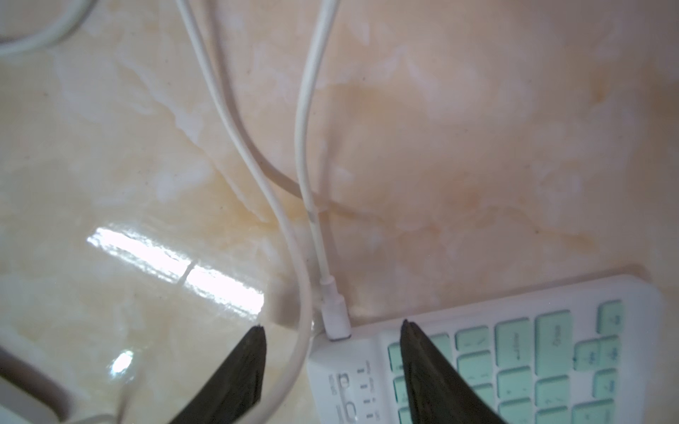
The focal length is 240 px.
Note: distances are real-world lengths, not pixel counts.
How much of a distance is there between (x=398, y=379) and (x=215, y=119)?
0.13 metres

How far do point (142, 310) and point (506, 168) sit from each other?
16.7cm

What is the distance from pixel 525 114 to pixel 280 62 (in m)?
0.10

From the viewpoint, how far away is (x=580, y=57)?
8.7 cm

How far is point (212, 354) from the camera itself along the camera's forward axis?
0.371 feet

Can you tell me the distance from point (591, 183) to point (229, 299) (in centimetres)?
16.1

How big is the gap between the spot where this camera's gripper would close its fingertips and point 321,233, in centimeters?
4.0

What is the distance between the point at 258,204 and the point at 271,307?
0.149 feet

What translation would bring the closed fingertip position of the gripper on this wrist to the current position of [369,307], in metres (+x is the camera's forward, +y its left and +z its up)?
(0.014, -0.017, 0.006)

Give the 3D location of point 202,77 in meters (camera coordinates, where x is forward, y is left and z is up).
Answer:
(0.087, 0.047, 0.043)

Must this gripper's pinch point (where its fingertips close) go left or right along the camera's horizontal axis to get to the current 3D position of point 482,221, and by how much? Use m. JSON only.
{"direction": "right", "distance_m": 0.063}

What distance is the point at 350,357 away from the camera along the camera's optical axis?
105mm

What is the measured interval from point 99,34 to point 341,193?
10.1 centimetres

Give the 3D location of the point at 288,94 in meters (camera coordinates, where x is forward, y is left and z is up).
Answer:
(0.089, 0.016, 0.038)

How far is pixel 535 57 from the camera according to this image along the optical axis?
0.286ft

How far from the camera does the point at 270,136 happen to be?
0.09m

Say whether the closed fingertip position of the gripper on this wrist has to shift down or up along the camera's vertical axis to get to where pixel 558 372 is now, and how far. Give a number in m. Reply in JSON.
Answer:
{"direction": "down", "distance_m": 0.018}

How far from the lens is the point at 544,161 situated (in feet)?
0.31

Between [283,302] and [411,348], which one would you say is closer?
[411,348]

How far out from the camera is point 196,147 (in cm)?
9.2

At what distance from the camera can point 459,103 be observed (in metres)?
0.09

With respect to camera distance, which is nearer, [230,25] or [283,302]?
[230,25]

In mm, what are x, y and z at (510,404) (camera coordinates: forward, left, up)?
(104, -79, -82)

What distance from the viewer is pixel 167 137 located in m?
0.09
